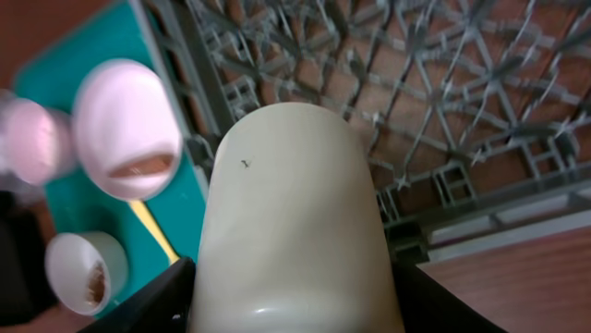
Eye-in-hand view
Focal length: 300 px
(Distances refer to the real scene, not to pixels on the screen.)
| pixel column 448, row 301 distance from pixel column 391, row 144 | 0.255 meters |
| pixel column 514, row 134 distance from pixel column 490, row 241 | 0.118 meters |
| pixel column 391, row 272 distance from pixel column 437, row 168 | 0.229 meters |
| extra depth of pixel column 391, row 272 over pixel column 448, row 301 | 0.023 meters |
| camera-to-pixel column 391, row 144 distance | 0.307 meters |
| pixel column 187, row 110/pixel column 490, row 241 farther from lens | Pixel column 187, row 110 |
